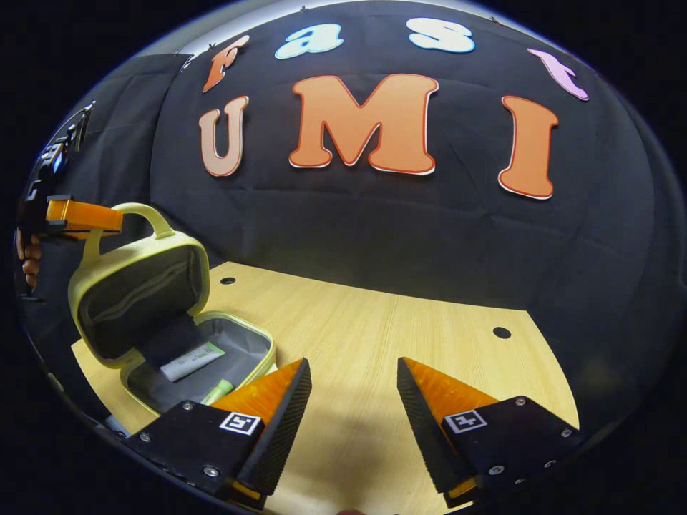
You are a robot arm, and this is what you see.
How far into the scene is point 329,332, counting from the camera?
The depth is 49.5cm.
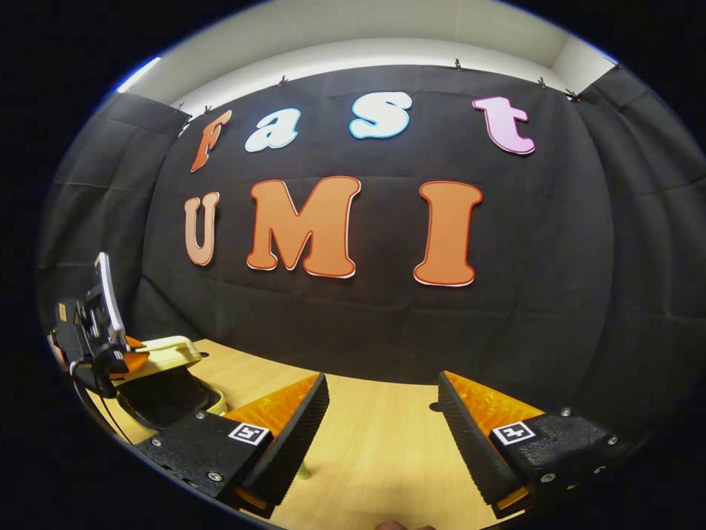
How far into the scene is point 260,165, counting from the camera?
The depth is 67.2cm.
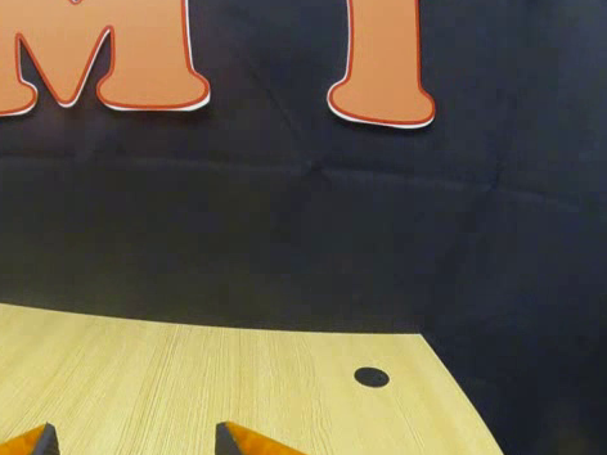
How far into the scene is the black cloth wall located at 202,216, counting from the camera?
The depth is 57.4cm.
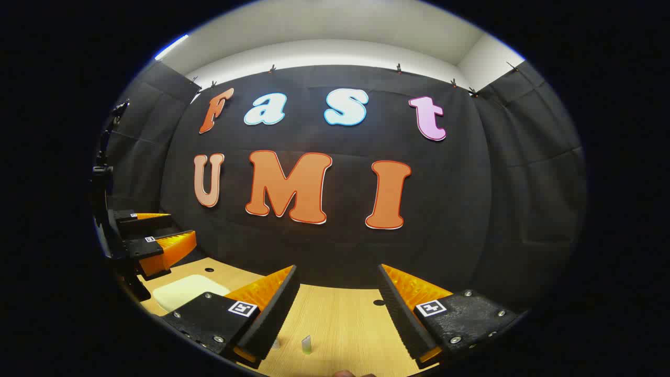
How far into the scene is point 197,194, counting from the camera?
The depth is 66.2cm.
